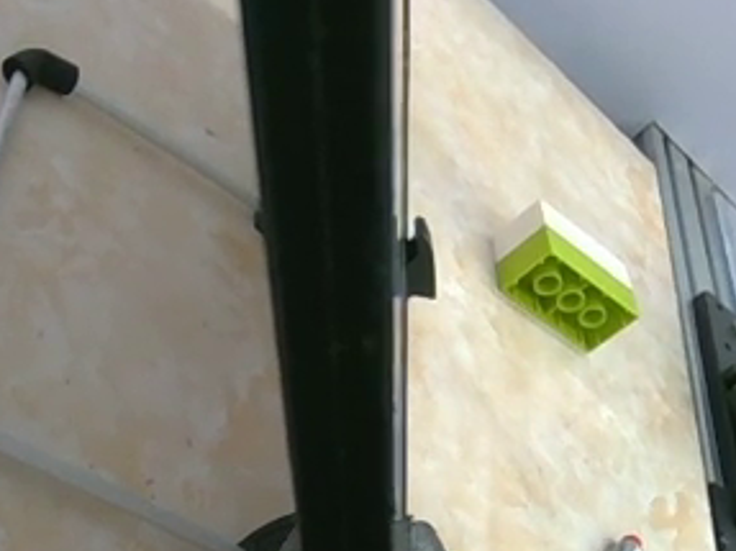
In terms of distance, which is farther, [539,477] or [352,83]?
[539,477]

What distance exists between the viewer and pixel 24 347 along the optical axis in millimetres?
290

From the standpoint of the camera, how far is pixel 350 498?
0.228 ft

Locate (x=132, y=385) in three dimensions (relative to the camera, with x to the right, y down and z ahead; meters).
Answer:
(-0.066, 0.031, 0.309)

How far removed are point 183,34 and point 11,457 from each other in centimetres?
23.0

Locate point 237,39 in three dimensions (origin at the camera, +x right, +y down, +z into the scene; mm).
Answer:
(-55, -97, 476)

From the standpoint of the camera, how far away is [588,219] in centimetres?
65.8

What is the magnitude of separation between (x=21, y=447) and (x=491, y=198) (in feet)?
1.137

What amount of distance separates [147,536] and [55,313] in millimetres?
69

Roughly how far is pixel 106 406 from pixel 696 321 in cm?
46.7

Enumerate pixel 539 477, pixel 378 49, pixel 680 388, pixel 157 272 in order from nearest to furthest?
pixel 378 49, pixel 157 272, pixel 539 477, pixel 680 388

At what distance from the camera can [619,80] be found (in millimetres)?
855

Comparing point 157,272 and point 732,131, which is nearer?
point 157,272

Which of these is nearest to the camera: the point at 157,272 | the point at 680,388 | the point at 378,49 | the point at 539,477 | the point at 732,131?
the point at 378,49

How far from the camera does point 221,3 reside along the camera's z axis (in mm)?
488

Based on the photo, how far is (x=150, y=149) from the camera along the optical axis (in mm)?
385

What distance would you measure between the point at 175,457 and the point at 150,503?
0.068 ft

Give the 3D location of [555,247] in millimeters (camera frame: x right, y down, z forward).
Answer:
(85, -12, 508)

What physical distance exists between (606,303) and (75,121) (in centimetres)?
27.2

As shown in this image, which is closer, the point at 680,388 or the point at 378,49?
the point at 378,49

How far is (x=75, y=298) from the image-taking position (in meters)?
0.315

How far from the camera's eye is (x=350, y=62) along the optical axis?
0.175ft

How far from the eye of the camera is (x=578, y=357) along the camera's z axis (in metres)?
0.531
